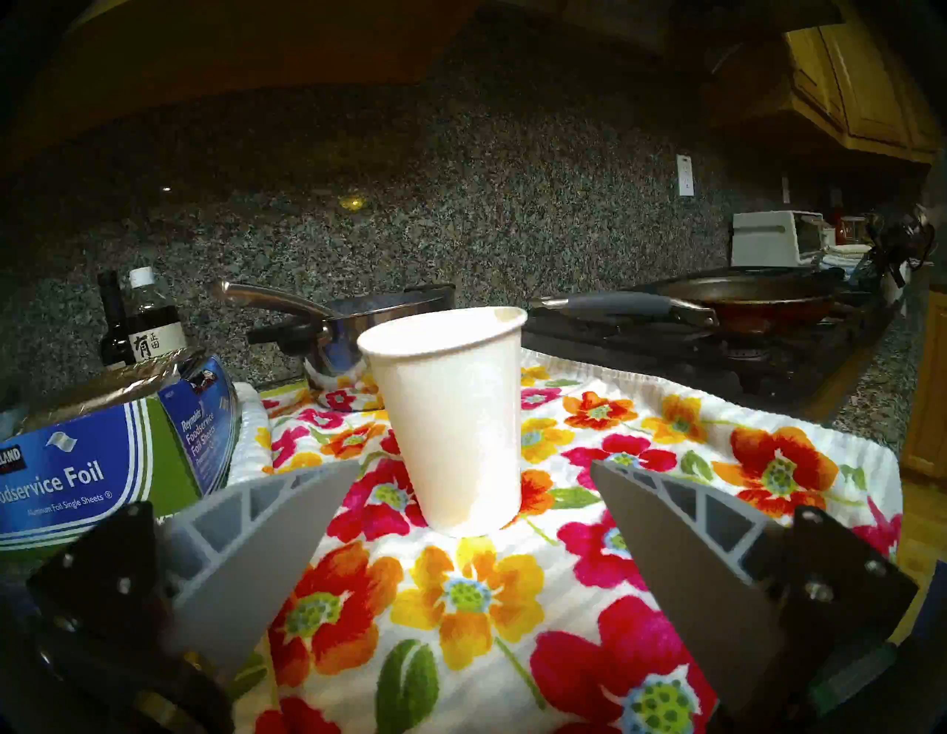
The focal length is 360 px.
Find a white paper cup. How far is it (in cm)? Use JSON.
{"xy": [445, 368], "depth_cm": 14.3}
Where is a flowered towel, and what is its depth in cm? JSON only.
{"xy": [527, 628], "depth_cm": 12.9}
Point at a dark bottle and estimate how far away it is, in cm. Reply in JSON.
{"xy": [156, 332], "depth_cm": 38.1}
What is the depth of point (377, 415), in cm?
35.7
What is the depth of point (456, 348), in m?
0.141
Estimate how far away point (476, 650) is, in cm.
12.2
